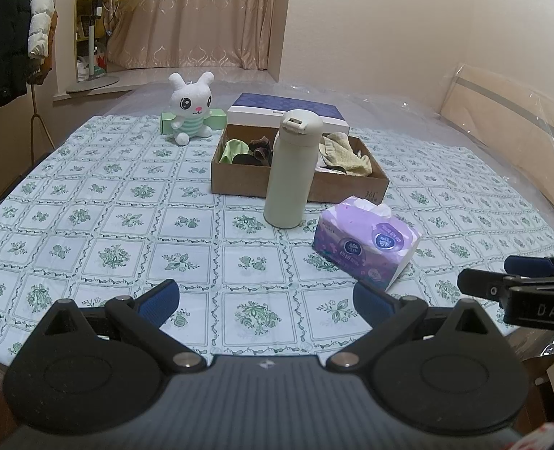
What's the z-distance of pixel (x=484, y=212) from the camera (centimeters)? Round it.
I'd say 58 cm.
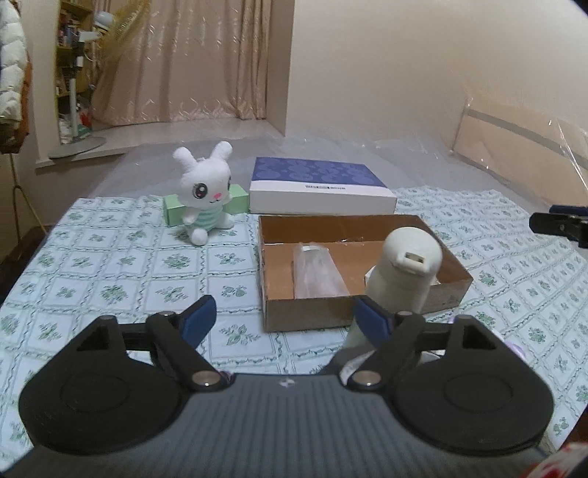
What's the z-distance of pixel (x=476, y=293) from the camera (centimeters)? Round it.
I'd say 42 cm.
